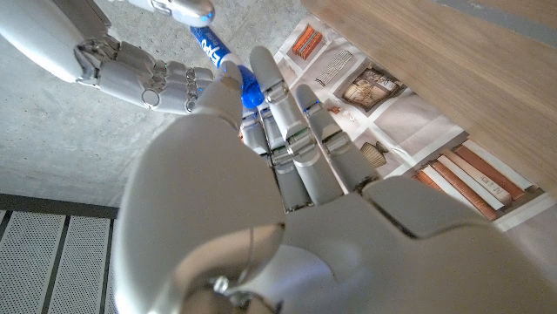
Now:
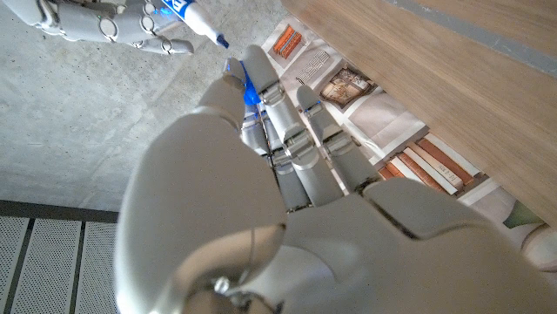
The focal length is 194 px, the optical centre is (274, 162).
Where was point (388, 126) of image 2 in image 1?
[419, 131]
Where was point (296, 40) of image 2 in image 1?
[316, 40]
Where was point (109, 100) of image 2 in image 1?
[133, 106]
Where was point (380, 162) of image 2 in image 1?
[410, 171]
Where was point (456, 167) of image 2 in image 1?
[502, 178]
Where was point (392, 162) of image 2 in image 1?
[425, 171]
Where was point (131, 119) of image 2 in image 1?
[155, 122]
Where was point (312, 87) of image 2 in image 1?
[334, 89]
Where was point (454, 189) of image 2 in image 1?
[500, 204]
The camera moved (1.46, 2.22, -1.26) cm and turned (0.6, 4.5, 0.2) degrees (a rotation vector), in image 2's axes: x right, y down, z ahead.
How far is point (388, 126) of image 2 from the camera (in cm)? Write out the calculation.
In image 1: (419, 131)
Lens distortion: small
Corrected for the turn = (419, 131) rotated by (-0.6, -4.5, -0.2) degrees = (396, 134)
Parallax in x = 396 − 388 = 8 px, too small to triangulate
Estimated depth ≈ 50.8 cm
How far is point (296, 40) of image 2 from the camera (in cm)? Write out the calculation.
In image 1: (316, 40)
Lens distortion: small, but non-square pixels can throw off triangulation
Estimated depth ≈ 81.4 cm
